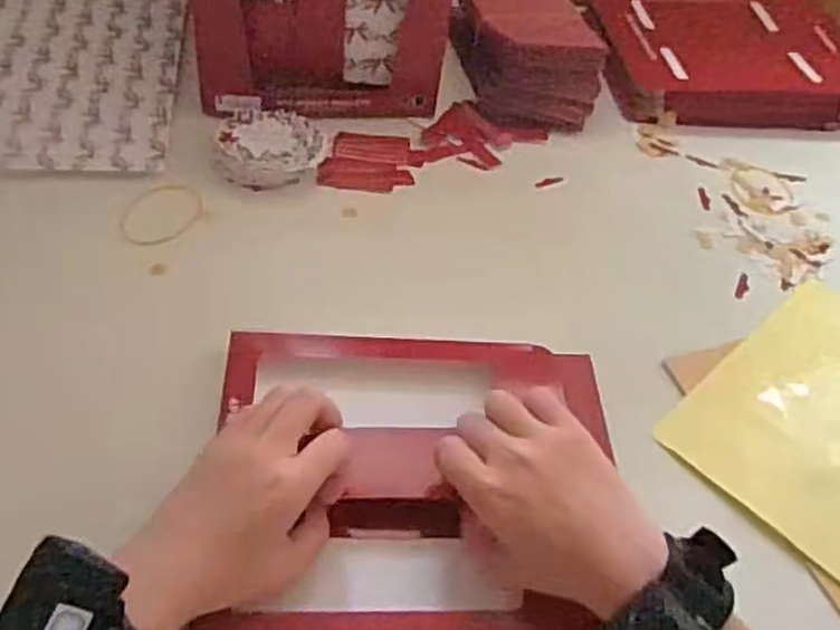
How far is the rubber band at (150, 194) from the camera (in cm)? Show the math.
Edge pixels: (121, 235), (201, 195)
Actual span ≈ 6.6 cm
Span in pixels = √((201 - 121)² + (235 - 195)²) = 89 px
Focal length ≈ 770 px
Depth = focal length · actual span / span in pixels = 770 · 6.6 / 89 = 57.1 cm
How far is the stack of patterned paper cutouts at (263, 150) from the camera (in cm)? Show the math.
Edge pixels: (213, 149), (327, 149)
Actual span ≈ 9.0 cm
Span in pixels = 327 - 213 = 114 px
Depth = focal length · actual span / span in pixels = 770 · 9.0 / 114 = 60.8 cm
